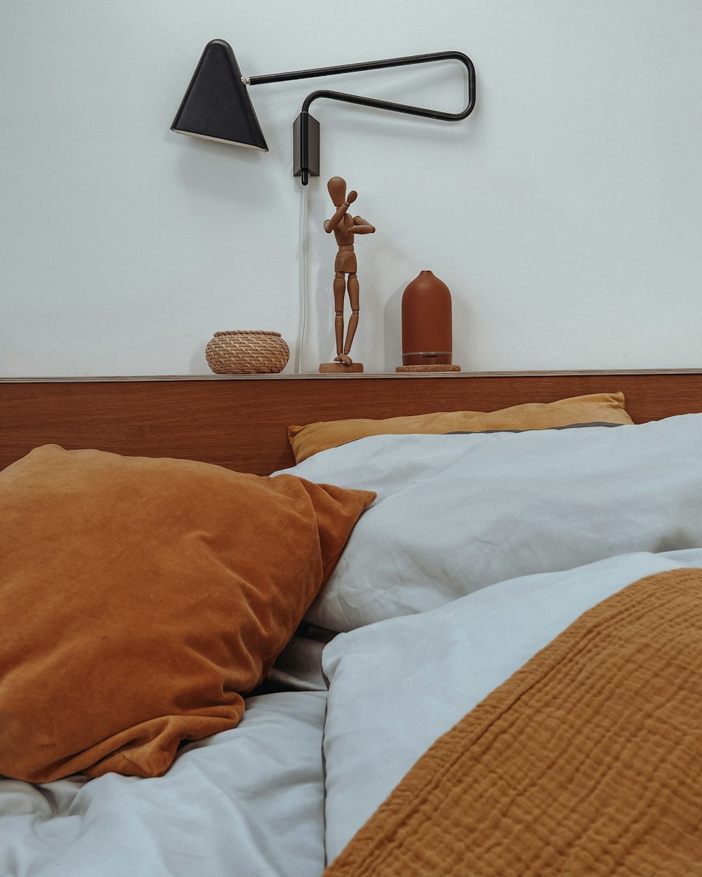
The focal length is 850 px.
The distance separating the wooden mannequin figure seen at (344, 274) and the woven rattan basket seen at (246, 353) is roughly 0.24 m.
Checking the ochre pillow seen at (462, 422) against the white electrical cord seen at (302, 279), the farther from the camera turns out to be the white electrical cord.
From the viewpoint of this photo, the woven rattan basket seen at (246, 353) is 1.35 m away.
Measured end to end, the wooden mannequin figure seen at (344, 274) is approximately 0.33 m.
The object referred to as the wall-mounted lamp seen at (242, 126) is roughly 0.51 m long.
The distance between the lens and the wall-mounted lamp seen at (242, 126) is 1.47 m.
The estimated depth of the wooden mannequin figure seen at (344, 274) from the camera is 1.47 m.
